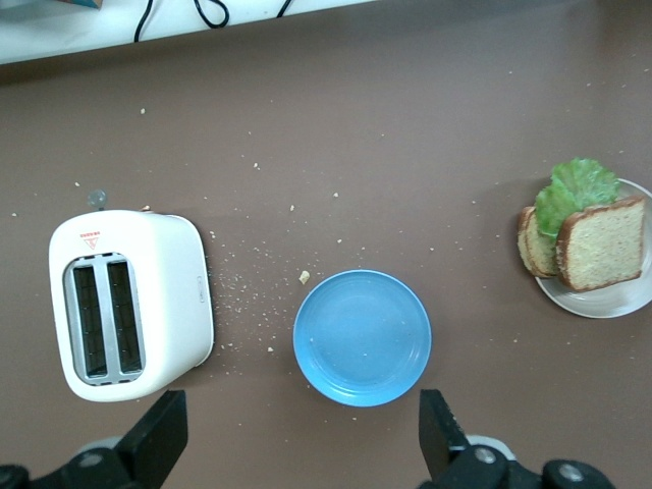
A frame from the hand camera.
Would a robot that believes the lettuce is further right than the white toaster in this view be mistaken?
A) no
B) yes
-> A
For someone behind the camera facing the same way, is the white toaster on their right-hand side?
A) no
B) yes
-> A
